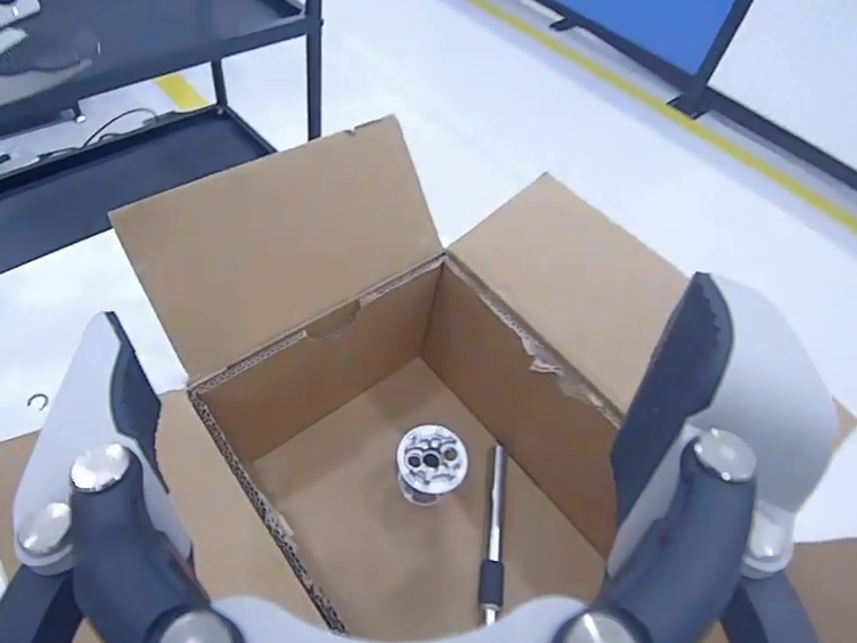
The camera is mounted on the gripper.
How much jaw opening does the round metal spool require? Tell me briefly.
Something like 5.8 cm.
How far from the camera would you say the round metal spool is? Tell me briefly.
Looks like 44.2 cm.
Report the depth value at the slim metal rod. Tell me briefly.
Looks like 46.0 cm.
